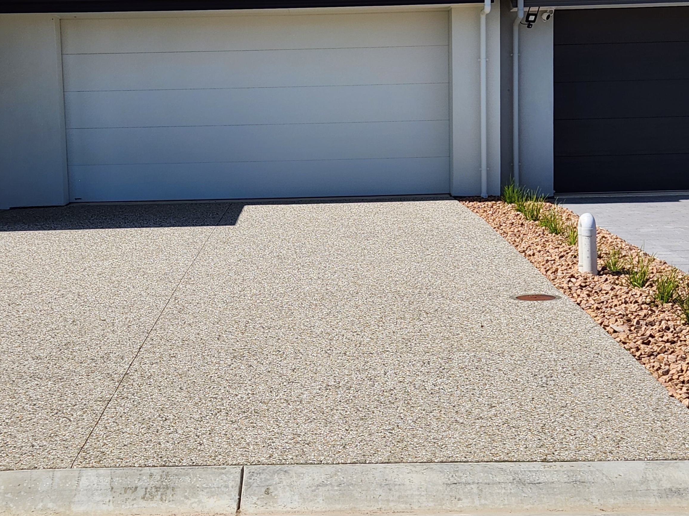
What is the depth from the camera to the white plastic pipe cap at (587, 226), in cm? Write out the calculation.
Edges: (587, 212), (587, 236)
Real span across the line of sight ≈ 21.3 cm
Apparent span = 236 − 212 = 24 px
Focal length ≈ 980 px
Depth = focal length × real span ÷ apparent span = 980 × 21.3 ÷ 24 = 869.8 cm
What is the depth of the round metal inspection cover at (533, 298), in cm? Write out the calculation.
Edges: (514, 297), (558, 297)
Real span across the line of sight ≈ 36.3 cm
Apparent span = 558 − 514 = 44 px
Depth = focal length × real span ÷ apparent span = 980 × 36.3 ÷ 44 = 808.5 cm
